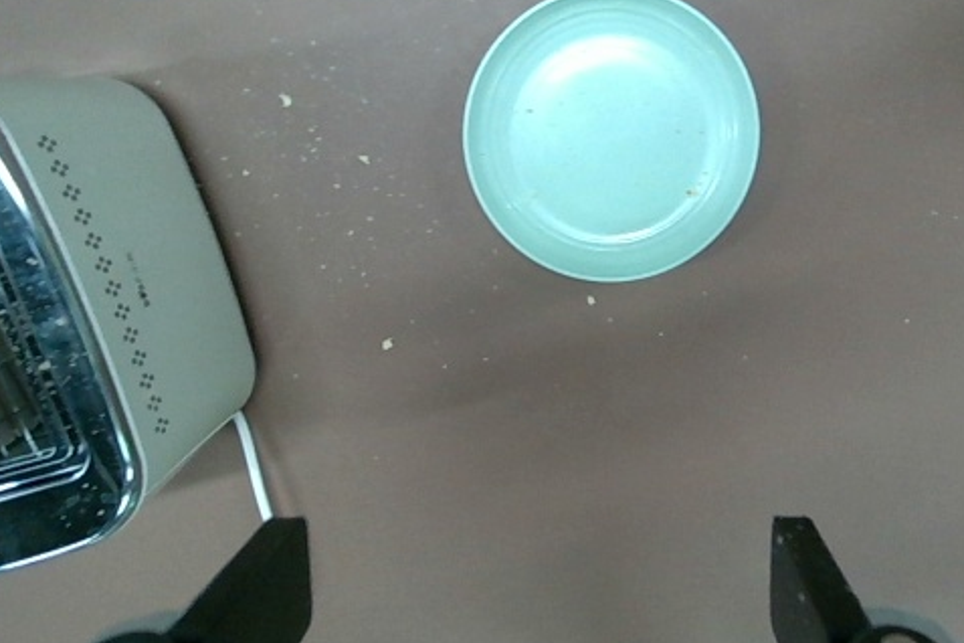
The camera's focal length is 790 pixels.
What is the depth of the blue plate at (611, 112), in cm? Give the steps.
Actual size ≈ 19.9 cm
Opposite edges: (463, 132), (758, 132)
Size in the image = 758 - 463 = 295 px
Depth = focal length × actual size / size in the image = 790 × 19.9 / 295 = 53.3 cm
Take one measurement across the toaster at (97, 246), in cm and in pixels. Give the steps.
Actual size ≈ 26.8 cm
Opposite edges: (97, 77), (97, 540)
Size in the image = 540 - 77 = 463 px
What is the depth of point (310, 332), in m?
0.56
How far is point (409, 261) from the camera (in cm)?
55.8
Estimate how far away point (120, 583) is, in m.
0.59
